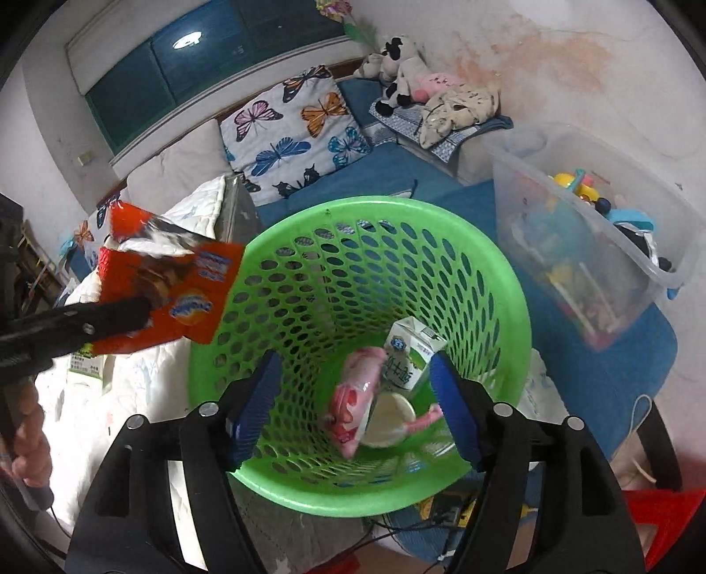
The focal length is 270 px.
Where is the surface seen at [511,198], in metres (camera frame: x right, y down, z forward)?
(0.297, -0.165, 0.437)

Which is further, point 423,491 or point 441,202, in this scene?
point 441,202

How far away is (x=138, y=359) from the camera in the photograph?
0.720 ft

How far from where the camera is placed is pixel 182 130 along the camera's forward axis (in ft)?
4.604

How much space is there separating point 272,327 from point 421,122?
34.13 inches

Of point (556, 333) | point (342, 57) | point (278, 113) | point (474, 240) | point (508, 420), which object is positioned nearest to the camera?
point (508, 420)

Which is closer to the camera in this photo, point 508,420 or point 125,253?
point 508,420

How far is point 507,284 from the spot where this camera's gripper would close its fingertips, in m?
0.119

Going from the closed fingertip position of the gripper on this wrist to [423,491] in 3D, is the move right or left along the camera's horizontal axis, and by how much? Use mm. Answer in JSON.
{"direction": "right", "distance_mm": 34}

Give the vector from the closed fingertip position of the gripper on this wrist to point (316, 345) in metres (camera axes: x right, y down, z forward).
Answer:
(-0.055, 0.047, 0.239)

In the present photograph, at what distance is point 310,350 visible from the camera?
0.364 m

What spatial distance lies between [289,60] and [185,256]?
1932 millimetres

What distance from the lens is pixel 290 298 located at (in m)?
0.310

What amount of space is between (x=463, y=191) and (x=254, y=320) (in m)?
0.697

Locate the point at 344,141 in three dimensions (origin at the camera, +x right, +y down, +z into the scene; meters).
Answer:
(-0.044, -0.608, 1.044)

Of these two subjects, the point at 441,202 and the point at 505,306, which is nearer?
the point at 505,306

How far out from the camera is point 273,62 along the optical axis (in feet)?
4.288

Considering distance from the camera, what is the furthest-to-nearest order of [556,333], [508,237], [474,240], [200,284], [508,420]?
[508,237]
[556,333]
[474,240]
[200,284]
[508,420]

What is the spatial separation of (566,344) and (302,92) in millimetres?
1206

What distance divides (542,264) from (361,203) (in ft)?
1.270

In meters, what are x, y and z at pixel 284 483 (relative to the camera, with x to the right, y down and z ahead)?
(-0.042, 0.116, 0.125)

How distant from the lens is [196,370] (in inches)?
7.35

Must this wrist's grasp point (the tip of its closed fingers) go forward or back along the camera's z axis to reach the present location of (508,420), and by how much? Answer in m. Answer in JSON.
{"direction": "back", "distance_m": 0.063}

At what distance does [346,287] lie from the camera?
0.343 m

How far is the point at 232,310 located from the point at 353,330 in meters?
0.196

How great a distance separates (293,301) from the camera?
31.4 centimetres

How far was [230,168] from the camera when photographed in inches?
39.45
